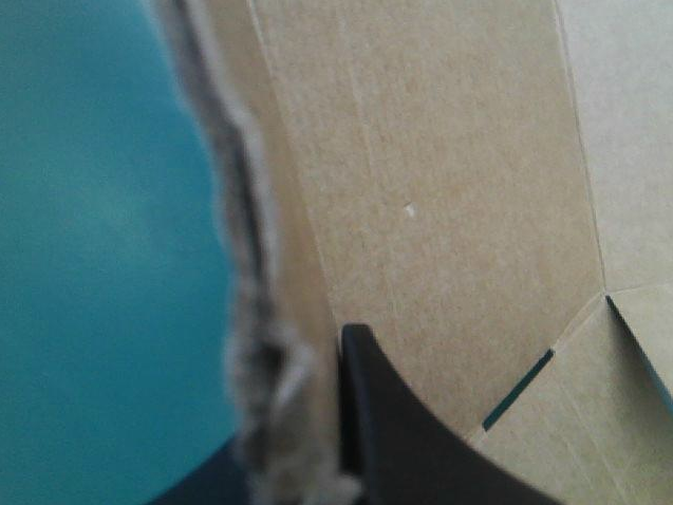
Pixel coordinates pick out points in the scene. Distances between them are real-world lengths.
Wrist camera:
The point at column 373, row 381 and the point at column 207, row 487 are 4 centimetres apart.
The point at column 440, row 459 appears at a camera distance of 7 centimetres.
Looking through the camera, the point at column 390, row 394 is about 9 centimetres away.
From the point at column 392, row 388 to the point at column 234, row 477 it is 3 centimetres.
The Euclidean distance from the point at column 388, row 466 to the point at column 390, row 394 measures 2 centimetres.
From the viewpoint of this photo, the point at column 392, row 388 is 9 centimetres away.
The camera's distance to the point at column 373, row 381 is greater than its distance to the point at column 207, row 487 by 3 centimetres.
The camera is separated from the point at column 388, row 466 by 7 centimetres.
